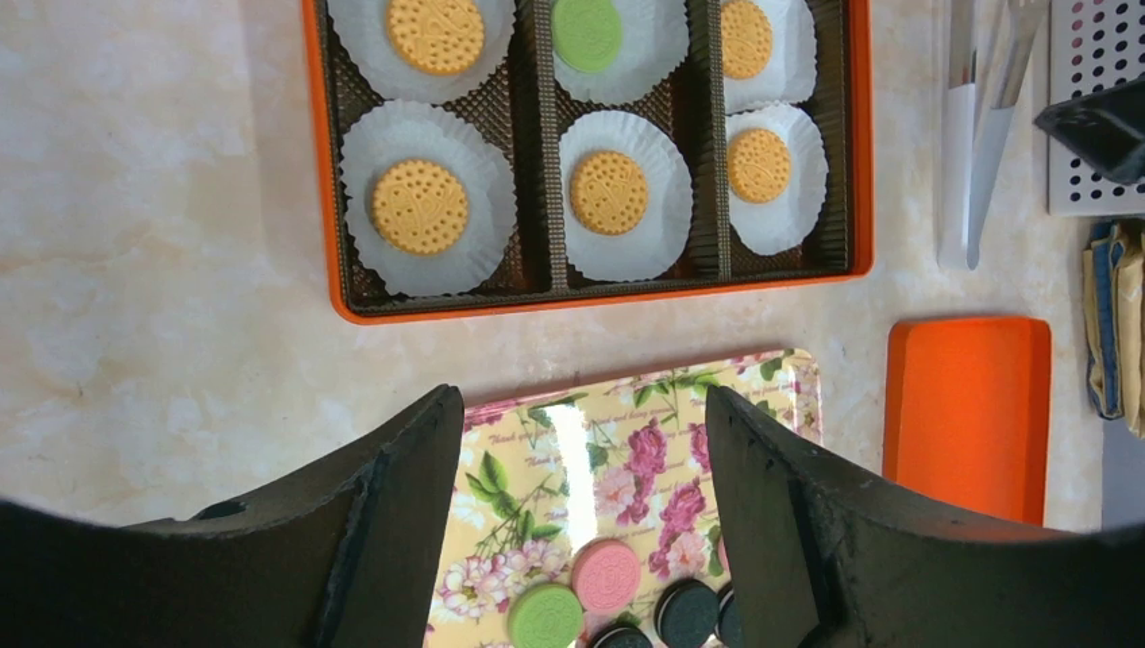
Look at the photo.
Operator: If you removed whichever of the orange cookie @ (419, 192) or the pink cookie @ (606, 573) is further right in the image, which would remain? Return JSON.
Robot: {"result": "the orange cookie"}
Operator: If the orange cookie @ (419, 192) and the pink cookie @ (606, 573) exchange spots in this image, where does the pink cookie @ (606, 573) sit relative to the orange cookie @ (419, 192), right or left? Return JSON.
Robot: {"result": "left"}
